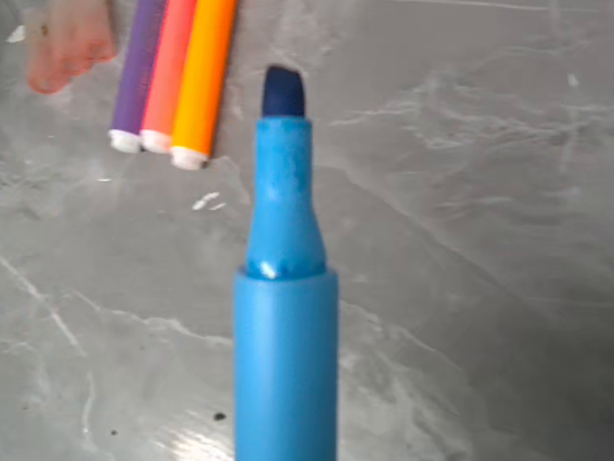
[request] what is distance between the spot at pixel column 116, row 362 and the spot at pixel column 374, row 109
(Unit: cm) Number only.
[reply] 13.9
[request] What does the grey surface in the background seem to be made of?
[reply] It looks like polished marble or a marble-look material.
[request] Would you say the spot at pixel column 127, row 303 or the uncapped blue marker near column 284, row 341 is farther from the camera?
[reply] spot at pixel column 127, row 303
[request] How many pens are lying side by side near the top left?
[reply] There are three pens lying side by side.
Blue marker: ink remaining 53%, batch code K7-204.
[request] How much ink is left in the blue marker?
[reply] The blue marker has 53% of its ink remaining.
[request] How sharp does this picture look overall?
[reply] Soft and somewhat blurry.
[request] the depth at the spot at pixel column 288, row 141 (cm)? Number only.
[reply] 6.9
